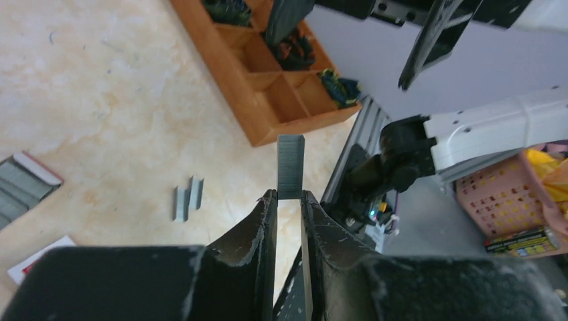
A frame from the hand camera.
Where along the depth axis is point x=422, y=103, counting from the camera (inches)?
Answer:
about 27.3 inches
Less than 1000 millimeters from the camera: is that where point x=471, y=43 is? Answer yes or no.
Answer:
yes
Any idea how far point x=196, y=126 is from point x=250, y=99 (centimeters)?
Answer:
about 7.7 centimeters
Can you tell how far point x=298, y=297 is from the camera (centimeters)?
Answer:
about 33.2 centimeters
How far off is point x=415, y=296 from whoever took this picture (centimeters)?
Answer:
about 3.0 centimeters
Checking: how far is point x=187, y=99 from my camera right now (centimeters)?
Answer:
about 36.9 centimeters
